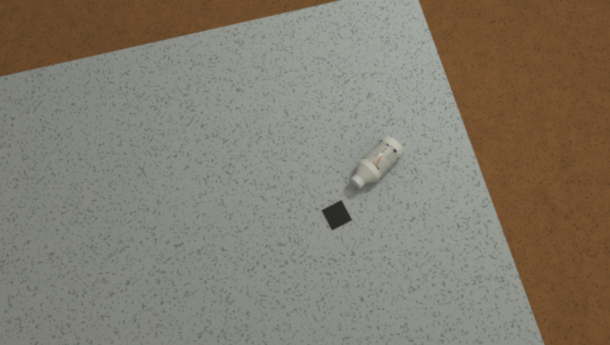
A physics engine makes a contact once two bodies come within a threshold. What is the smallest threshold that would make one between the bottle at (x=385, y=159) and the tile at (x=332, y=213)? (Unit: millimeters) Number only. 44
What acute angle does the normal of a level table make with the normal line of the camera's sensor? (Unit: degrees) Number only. 13
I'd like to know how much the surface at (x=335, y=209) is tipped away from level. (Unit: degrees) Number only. 0
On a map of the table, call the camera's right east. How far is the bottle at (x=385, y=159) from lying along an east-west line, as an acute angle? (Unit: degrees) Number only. 45
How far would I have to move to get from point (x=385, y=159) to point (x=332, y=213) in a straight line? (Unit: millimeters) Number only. 163
